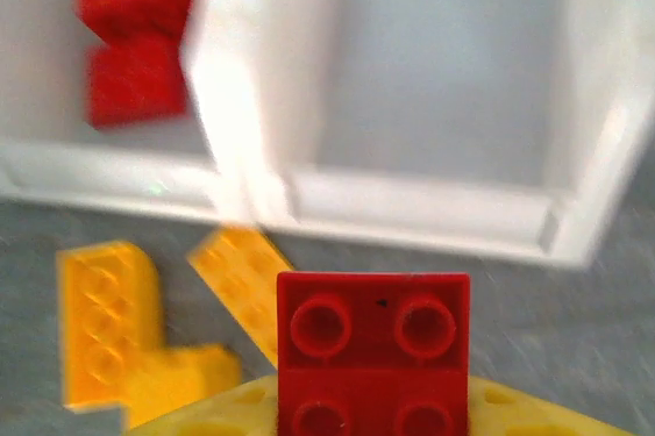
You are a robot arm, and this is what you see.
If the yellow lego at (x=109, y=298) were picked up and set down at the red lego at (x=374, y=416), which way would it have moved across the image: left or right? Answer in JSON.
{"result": "right"}
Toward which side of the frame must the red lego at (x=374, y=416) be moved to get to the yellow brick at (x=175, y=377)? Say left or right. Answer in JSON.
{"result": "left"}
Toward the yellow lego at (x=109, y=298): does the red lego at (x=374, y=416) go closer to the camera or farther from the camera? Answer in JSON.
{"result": "farther"}
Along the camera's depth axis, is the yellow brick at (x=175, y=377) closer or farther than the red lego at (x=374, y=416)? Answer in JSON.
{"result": "farther"}
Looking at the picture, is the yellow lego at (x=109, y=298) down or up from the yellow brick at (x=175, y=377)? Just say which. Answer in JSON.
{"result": "up"}
